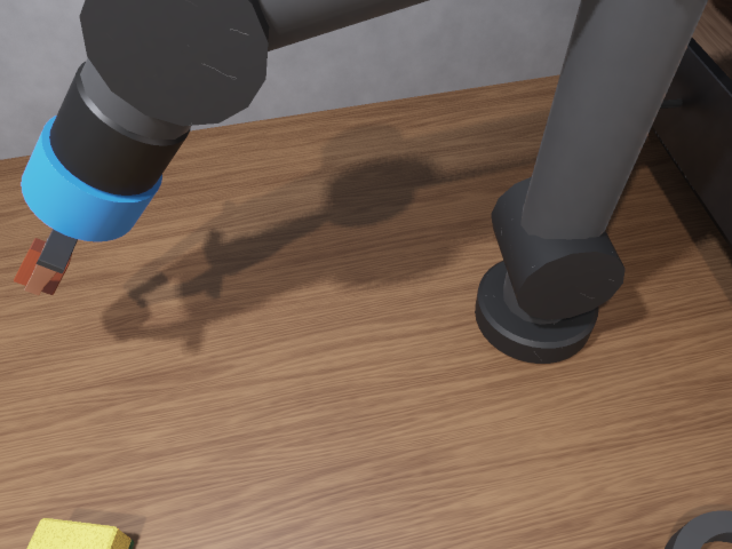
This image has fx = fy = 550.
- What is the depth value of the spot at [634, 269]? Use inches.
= 23.8
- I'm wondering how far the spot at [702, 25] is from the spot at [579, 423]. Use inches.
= 22.5
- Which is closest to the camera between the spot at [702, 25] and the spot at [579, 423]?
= spot at [579, 423]
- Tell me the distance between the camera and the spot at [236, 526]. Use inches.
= 17.7
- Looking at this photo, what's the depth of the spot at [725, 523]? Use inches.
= 16.2
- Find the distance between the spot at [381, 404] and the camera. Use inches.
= 20.2
